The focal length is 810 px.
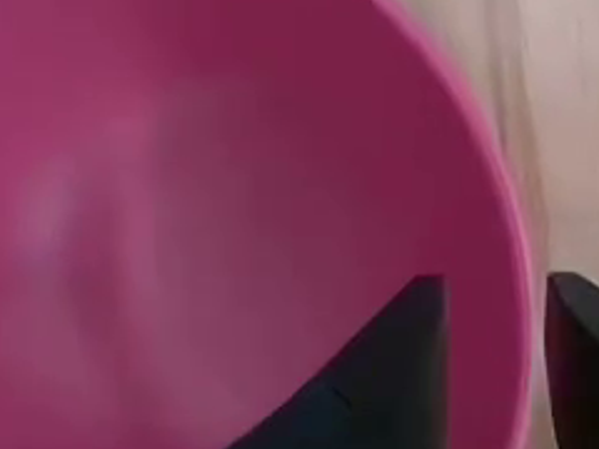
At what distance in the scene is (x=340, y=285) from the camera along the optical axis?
19.8 cm

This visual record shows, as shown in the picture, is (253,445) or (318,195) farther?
(318,195)

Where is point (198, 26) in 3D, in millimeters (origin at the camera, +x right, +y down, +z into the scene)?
(-21, -44, 181)

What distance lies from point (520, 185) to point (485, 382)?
0.071 meters

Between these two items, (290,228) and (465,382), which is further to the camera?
(290,228)

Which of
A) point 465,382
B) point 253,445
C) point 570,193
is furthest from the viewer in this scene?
point 570,193

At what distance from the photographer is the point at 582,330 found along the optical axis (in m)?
0.084

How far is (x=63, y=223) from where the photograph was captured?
20.8cm

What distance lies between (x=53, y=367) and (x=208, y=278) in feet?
0.136

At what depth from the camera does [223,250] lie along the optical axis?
21.0 cm

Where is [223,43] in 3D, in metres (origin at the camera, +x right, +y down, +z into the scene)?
(-0.016, -0.041, 0.186)

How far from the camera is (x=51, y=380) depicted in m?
0.207

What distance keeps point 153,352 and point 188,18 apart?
0.280 ft

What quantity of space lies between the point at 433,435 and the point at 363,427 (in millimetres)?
16

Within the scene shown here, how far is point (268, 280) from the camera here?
20.6 centimetres

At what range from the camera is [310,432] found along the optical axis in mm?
65

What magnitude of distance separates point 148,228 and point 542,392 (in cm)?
10.7

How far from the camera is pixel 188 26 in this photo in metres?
0.181

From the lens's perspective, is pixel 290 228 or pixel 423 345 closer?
pixel 423 345

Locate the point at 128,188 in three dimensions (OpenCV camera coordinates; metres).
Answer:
(-0.041, -0.009, 0.211)

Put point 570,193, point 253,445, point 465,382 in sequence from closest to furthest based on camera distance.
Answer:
point 253,445
point 465,382
point 570,193

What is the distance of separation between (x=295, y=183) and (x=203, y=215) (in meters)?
0.026

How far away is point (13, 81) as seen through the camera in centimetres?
18.6
